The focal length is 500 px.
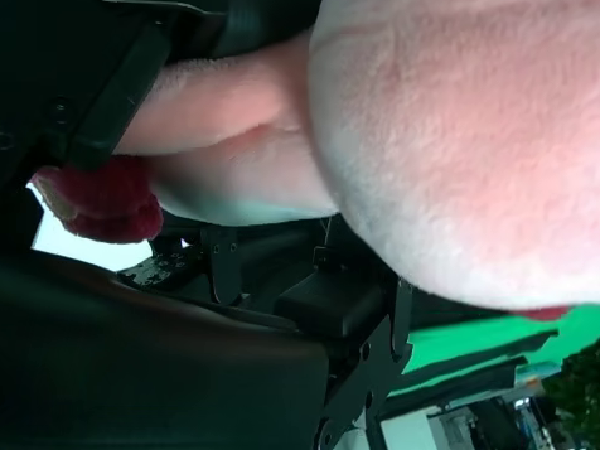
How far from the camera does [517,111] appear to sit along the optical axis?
0.201 feet

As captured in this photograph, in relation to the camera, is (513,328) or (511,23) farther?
(513,328)

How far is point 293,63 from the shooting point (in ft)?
0.26

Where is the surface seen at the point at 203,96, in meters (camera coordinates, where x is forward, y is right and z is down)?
(0.079, -0.015, -0.020)

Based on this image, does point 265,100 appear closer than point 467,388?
Yes

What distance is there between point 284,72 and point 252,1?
0.037 feet

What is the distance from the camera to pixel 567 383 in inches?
116.62

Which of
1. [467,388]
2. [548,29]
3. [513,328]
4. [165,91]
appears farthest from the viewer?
[467,388]

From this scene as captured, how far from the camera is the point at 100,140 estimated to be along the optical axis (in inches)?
2.62

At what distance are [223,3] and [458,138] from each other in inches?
1.55

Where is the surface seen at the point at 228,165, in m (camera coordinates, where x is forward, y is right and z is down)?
(0.088, -0.012, -0.010)

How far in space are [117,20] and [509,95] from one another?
0.05 m

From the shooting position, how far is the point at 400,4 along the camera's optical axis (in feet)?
0.21

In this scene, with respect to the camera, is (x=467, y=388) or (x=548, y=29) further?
(x=467, y=388)

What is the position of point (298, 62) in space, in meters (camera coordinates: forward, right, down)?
(0.080, 0.000, -0.026)

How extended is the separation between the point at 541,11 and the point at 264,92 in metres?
0.04

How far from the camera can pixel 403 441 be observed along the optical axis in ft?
6.68

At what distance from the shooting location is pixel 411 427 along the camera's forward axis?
2.04 m

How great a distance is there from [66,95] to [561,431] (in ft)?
11.84

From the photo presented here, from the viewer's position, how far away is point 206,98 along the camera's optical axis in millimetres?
79

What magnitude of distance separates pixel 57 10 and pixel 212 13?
0.065 ft

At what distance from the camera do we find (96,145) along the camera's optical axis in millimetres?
67

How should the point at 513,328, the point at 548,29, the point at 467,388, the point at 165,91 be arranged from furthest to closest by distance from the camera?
1. the point at 467,388
2. the point at 513,328
3. the point at 165,91
4. the point at 548,29
